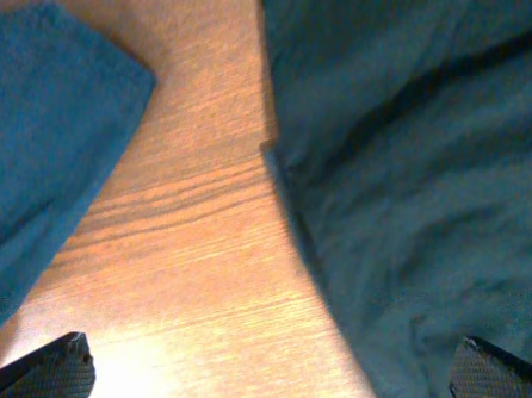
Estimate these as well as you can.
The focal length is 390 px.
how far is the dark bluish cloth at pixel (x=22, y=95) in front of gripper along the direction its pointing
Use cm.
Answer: 18.9 cm in the pointing direction.
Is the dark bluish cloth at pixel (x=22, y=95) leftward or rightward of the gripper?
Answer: Looks like left.
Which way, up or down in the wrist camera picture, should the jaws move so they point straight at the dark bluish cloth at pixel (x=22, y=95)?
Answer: The answer is up.
